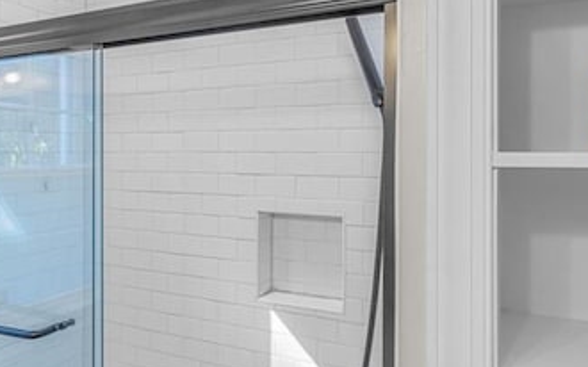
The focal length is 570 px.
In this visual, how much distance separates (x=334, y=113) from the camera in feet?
6.37

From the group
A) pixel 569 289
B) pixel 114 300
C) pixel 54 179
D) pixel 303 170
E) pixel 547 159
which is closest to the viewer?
pixel 547 159

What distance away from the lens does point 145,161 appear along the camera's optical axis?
2272 mm

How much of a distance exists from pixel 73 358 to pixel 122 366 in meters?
1.04

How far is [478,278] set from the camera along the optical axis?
75 centimetres

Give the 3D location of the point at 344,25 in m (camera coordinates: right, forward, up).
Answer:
(0.16, 1.74, 0.49)

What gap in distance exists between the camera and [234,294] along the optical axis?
2.13 m

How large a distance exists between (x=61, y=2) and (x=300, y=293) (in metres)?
1.53

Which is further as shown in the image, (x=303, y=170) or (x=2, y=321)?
(x=303, y=170)

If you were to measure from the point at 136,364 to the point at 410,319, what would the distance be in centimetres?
181

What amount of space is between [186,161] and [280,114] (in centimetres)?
44

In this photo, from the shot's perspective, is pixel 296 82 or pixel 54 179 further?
pixel 296 82

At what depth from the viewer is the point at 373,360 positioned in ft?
6.27

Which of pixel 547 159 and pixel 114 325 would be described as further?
pixel 114 325

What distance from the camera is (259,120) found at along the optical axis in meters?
2.06

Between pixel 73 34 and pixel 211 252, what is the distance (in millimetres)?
1069

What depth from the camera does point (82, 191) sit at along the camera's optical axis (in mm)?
1327

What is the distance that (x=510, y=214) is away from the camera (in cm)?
107

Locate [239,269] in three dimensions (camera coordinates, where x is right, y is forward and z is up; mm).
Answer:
(-200, 2114, -312)

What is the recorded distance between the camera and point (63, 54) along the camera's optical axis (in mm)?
1335

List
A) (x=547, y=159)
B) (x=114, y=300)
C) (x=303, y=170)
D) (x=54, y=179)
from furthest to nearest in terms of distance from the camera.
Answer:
(x=114, y=300), (x=303, y=170), (x=54, y=179), (x=547, y=159)

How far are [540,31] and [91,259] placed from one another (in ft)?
3.46

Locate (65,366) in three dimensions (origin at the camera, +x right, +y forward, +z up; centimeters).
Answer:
(-55, 140, -44)
